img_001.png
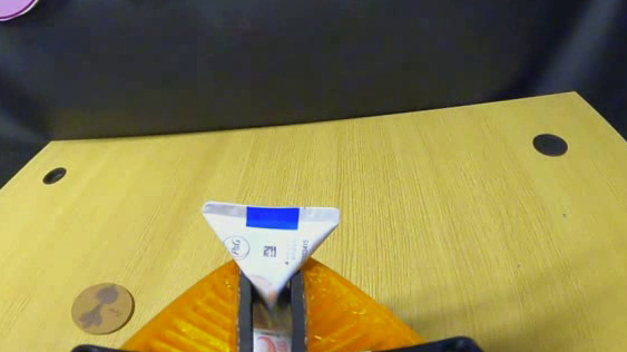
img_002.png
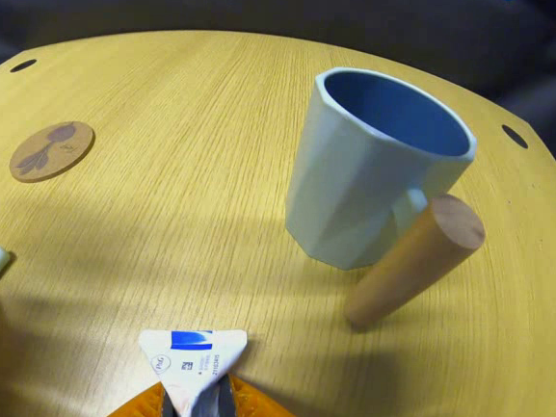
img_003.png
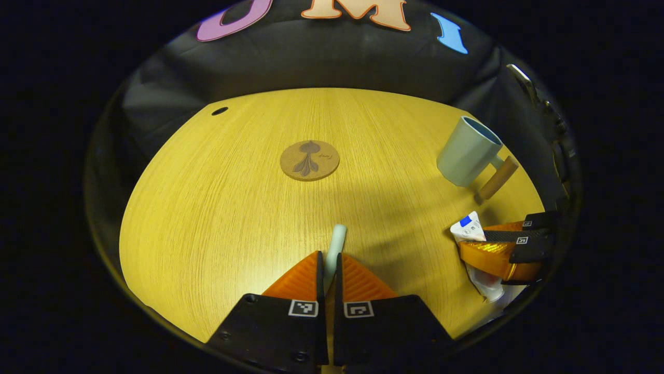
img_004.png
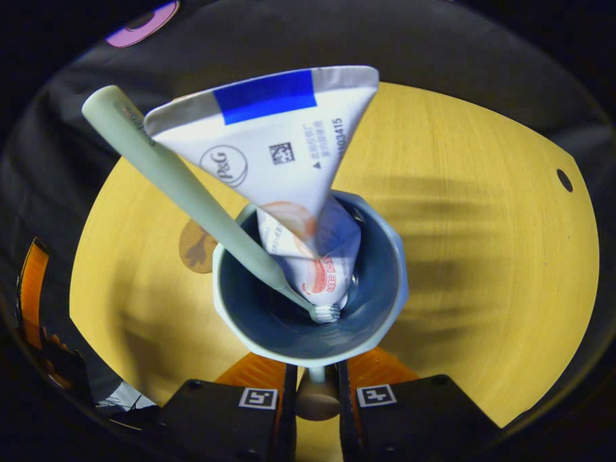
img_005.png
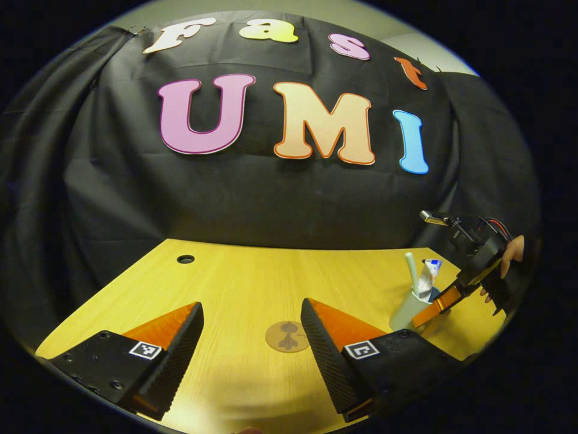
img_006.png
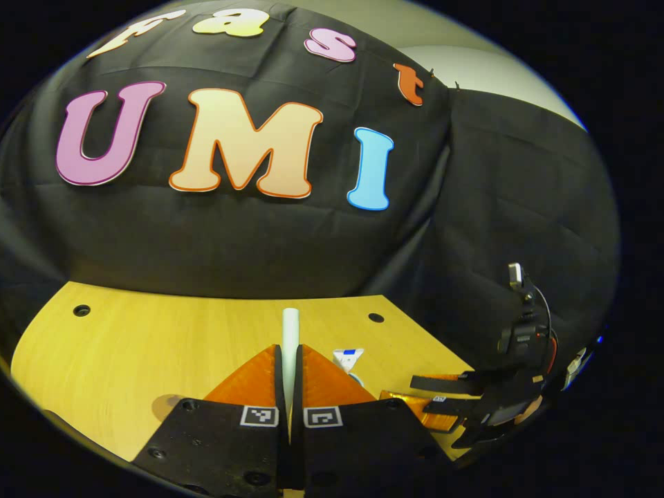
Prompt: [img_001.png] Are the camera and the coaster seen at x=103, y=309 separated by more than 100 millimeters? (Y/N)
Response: Y

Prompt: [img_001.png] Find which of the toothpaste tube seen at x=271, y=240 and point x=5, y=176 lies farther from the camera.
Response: point x=5, y=176

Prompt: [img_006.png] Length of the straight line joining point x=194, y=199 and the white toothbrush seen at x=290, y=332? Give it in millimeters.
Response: 441

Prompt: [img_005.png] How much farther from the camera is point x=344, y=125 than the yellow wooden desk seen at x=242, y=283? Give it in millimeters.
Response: 140

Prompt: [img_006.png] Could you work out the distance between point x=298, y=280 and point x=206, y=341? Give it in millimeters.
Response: 352

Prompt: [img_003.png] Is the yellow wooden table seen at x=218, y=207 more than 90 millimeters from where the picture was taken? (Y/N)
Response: Y

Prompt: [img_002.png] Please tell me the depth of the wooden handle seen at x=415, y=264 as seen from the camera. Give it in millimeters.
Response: 96

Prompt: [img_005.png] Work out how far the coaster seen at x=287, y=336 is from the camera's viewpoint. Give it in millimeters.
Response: 261

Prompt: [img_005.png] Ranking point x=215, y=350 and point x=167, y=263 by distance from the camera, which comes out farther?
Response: point x=167, y=263

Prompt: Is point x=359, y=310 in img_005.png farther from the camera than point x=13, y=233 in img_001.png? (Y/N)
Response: N

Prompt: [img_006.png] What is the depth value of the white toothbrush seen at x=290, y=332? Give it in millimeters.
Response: 135

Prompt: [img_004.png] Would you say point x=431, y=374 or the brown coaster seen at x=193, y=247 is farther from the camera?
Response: brown coaster seen at x=193, y=247

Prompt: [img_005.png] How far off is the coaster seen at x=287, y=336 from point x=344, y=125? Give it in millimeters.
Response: 650

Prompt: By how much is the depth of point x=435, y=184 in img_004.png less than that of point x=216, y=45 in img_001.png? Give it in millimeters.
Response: 270

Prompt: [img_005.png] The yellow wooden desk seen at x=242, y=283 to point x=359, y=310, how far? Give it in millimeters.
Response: 278

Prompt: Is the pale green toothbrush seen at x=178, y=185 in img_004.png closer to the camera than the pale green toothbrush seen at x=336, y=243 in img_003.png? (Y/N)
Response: Y

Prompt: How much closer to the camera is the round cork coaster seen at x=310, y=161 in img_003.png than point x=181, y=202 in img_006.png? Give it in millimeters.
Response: 193

